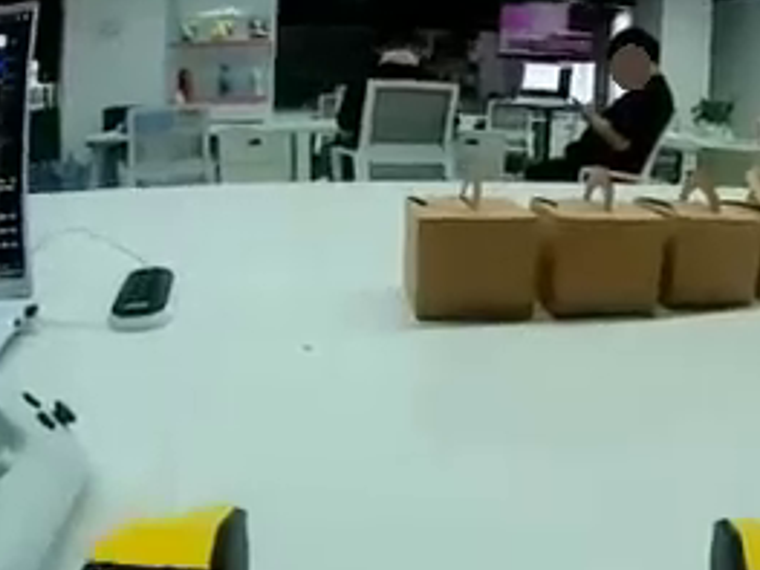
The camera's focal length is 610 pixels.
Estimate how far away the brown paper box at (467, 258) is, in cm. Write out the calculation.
True span ≈ 10.3 cm
Edges: (406, 258), (536, 258)
Apparent span = 536 − 406 = 130 px
Distance from the camera = focal length × true span ÷ apparent span = 610 × 10.3 ÷ 130 = 48.3 cm
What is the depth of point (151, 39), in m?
4.572
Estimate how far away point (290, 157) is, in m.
3.200
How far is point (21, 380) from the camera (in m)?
0.317
